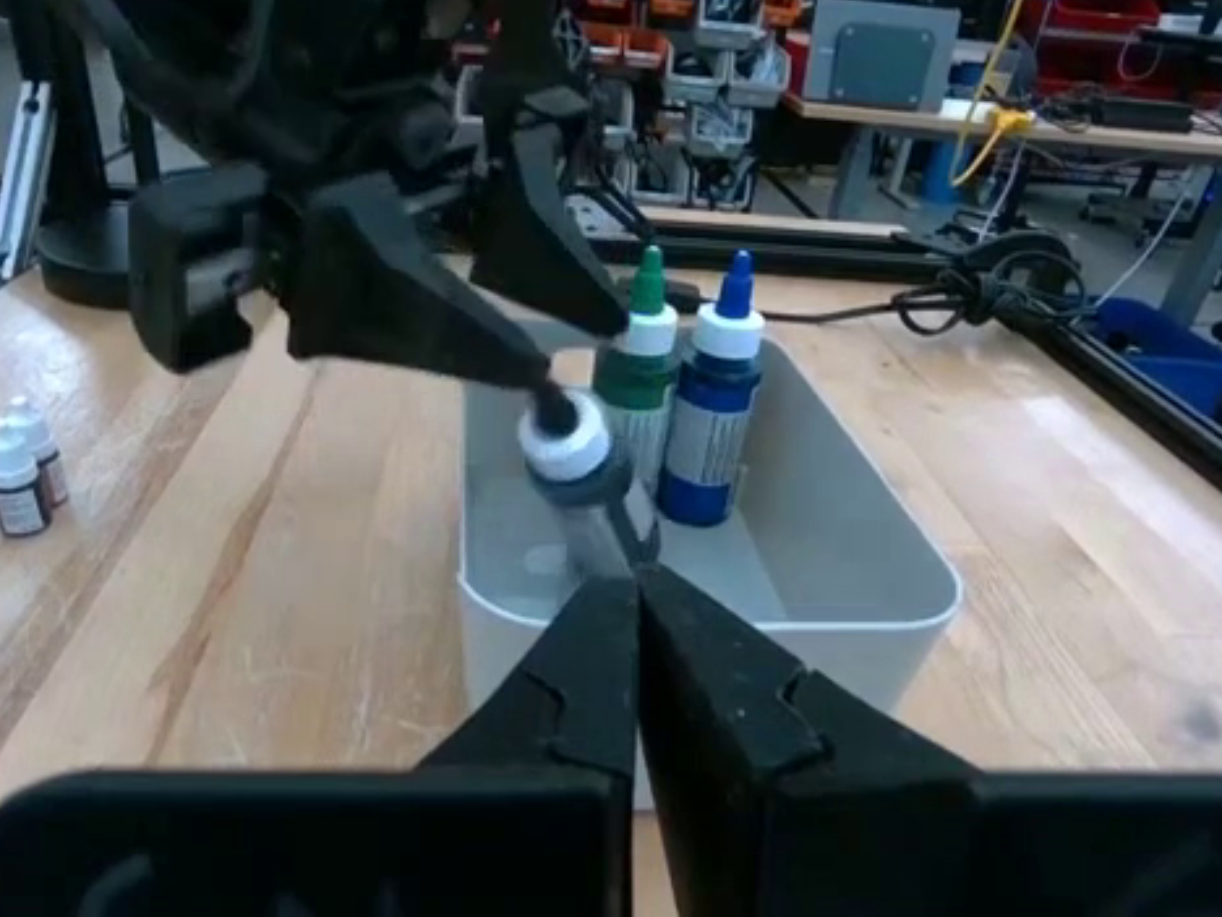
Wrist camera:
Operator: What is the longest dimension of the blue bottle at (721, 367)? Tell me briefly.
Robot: close to 0.117 m
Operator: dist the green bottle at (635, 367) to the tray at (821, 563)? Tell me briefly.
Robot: Close to 0.100 m.
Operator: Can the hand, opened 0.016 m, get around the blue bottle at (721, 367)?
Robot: No
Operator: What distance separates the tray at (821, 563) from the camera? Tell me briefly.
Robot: About 0.306 m from the camera.
